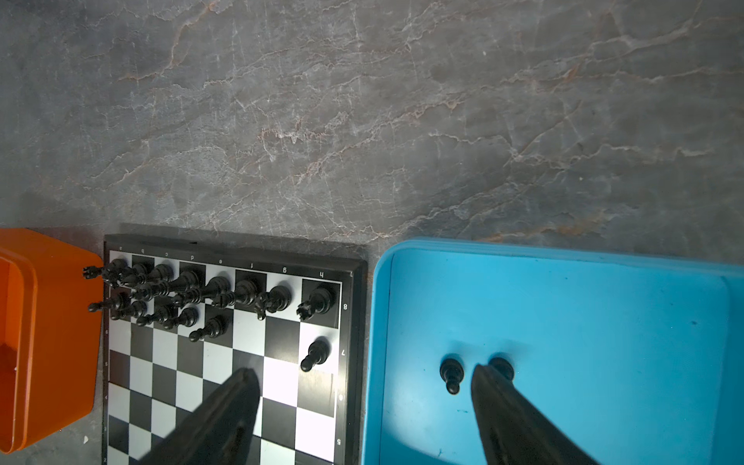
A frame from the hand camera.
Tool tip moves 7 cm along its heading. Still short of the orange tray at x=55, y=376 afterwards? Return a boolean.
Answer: true
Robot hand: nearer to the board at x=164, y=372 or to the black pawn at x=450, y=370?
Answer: black pawn
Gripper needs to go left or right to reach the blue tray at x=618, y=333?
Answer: right
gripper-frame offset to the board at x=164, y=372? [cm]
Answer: left by 18.4 / down by 13.2 / forward by 10.2
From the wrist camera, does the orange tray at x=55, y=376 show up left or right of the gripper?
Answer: left
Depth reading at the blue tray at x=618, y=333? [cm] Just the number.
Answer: 15.1
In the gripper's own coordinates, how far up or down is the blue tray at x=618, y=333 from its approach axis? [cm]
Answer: down by 3.0
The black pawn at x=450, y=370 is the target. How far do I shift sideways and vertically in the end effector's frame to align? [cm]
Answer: right by 5.9 / down by 6.6
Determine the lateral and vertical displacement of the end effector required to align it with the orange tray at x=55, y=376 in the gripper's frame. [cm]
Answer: left by 31.0 / down by 15.5
